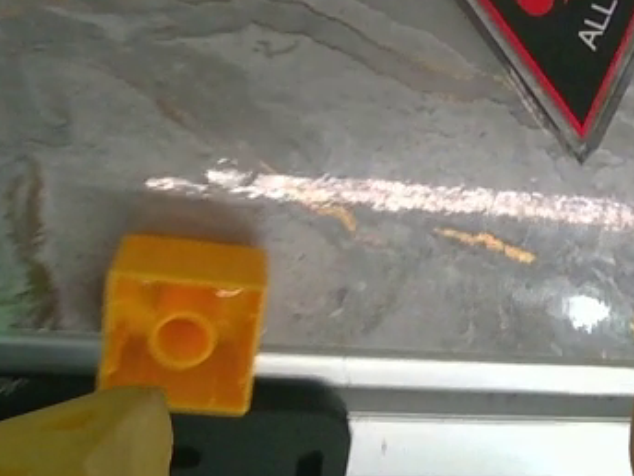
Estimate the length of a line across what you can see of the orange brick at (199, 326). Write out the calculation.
True size: about 3.2 cm
Opposite edges: (103, 313), (258, 334)
Size in the image = sqrt((258 - 103)^2 + (334 - 313)^2) = 156 px
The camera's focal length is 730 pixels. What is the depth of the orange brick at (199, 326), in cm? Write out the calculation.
Depth = focal length * true size / size in the image = 730 * 3.2 / 156 = 15.0 cm
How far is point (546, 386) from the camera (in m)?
0.197
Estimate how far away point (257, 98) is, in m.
0.160
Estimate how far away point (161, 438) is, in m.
0.092
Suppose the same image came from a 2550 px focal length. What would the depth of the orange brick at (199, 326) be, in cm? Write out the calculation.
Depth = focal length * true size / size in the image = 2550 * 3.2 / 156 = 52.3 cm
